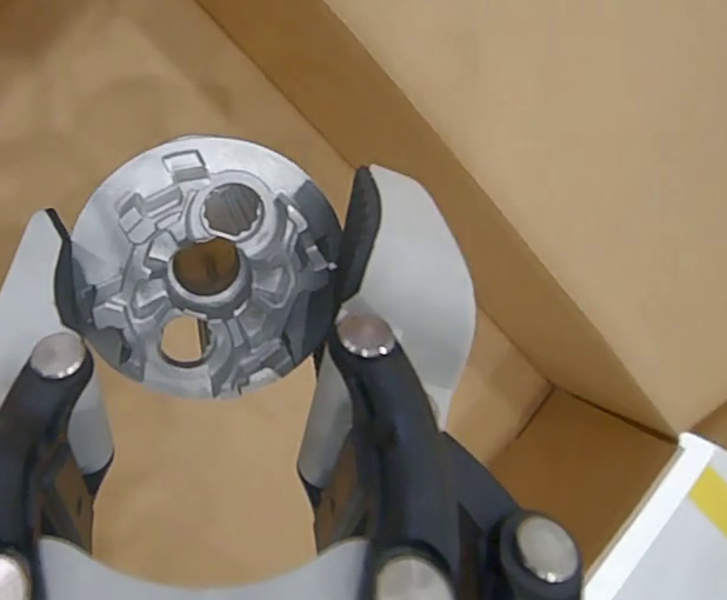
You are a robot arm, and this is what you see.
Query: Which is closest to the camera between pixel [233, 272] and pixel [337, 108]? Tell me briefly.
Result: Measured from the camera, the closer of pixel [233, 272] and pixel [337, 108] is pixel [233, 272].
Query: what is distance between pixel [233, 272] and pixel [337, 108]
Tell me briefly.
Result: Pixel [233, 272] and pixel [337, 108] sit about 0.108 metres from each other.
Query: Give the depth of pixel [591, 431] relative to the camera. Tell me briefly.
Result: The distance from the camera to pixel [591, 431] is 0.306 metres.
